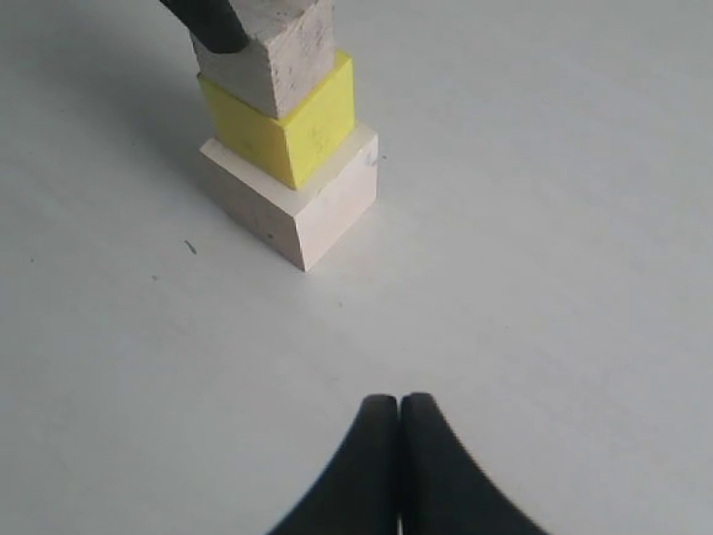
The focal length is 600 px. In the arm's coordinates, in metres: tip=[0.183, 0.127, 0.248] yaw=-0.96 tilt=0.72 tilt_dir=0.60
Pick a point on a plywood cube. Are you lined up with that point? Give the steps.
Plywood cube: at (288, 55)
Going straight down, the gripper lands at: (378, 483)
Error right in the picture: about -0.049 m
Error up in the picture: about 0.184 m
Picture right, in the arm's axes = (cos(yaw), sin(yaw)) = (cos(-0.96), sin(-0.96)) = (0.574, -0.819)
Picture up, in the arm's axes = (-sin(yaw), cos(yaw)) = (0.819, 0.574)
Move = error right * picture right + error up * picture up = -0.049 * (0.574, -0.819) + 0.184 * (0.819, 0.574) = (0.123, 0.146) m
New position = tip + move = (0.183, 0.127) + (0.123, 0.146) = (0.306, 0.273) m
Length of the move = sqrt(0.123^2 + 0.146^2) = 0.191 m
Lined up (within 0.02 m)? 0.191 >= 0.02, so no
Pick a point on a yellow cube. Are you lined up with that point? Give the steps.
Yellow cube: at (290, 146)
Going straight down, the gripper lands at: (378, 483)
Error right in the picture: about -0.053 m
Error up in the picture: about 0.167 m
Picture right, in the arm's axes = (cos(yaw), sin(yaw)) = (cos(-0.96), sin(-0.96)) = (0.574, -0.819)
Picture up, in the arm's axes = (-sin(yaw), cos(yaw)) = (0.819, 0.574)
Move = error right * picture right + error up * picture up = -0.053 * (0.574, -0.819) + 0.167 * (0.819, 0.574) = (0.106, 0.139) m
New position = tip + move = (0.183, 0.127) + (0.106, 0.139) = (0.289, 0.266) m
Length of the move = sqrt(0.106^2 + 0.139^2) = 0.175 m
Lined up (within 0.02 m)? 0.175 >= 0.02, so no
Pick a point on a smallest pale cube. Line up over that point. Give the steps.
Smallest pale cube: at (301, 221)
Going straight down, the gripper lands at: (378, 483)
Error right in the picture: about -0.050 m
Error up in the picture: about 0.148 m
Picture right, in the arm's axes = (cos(yaw), sin(yaw)) = (cos(-0.96), sin(-0.96)) = (0.574, -0.819)
Picture up, in the arm's axes = (-sin(yaw), cos(yaw)) = (0.819, 0.574)
Move = error right * picture right + error up * picture up = -0.050 * (0.574, -0.819) + 0.148 * (0.819, 0.574) = (0.093, 0.126) m
New position = tip + move = (0.183, 0.127) + (0.093, 0.126) = (0.276, 0.253) m
Length of the move = sqrt(0.093^2 + 0.126^2) = 0.157 m
Lined up before the move (within 0.02 m)? 0.157 >= 0.02, so no
